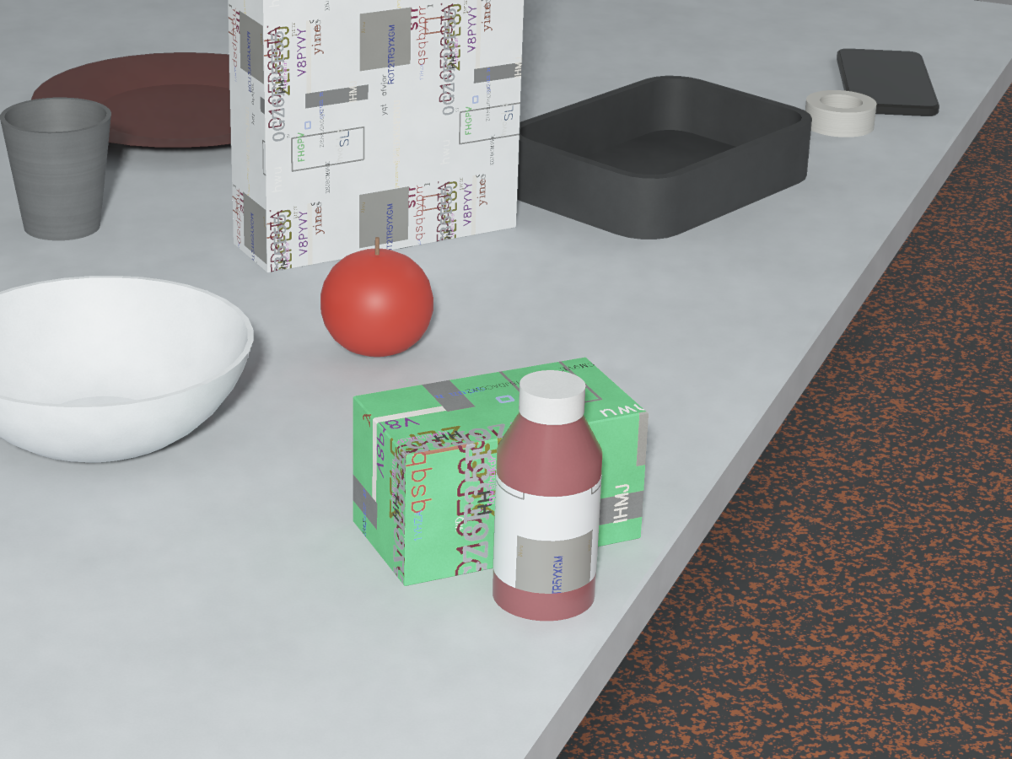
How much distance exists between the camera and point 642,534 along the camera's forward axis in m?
1.141

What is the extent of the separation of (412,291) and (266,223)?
160mm

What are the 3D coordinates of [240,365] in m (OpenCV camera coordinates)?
(-0.138, -0.007, 1.185)

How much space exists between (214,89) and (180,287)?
497 millimetres

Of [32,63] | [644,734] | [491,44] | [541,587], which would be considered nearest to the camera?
[541,587]

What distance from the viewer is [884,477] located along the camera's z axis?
2.605 meters

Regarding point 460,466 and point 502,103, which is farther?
point 502,103

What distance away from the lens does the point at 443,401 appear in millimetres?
1110

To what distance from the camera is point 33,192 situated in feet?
4.748

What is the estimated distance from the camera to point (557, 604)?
1.061 metres

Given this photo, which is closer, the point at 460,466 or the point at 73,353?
the point at 460,466

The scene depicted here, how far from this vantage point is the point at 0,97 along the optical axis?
67.47 inches

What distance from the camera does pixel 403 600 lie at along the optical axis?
1077mm

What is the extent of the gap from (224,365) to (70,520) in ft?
0.463

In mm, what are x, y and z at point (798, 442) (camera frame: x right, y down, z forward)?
(343, 74, 2679)

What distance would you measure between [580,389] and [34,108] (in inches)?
23.05

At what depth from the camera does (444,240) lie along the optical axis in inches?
58.41
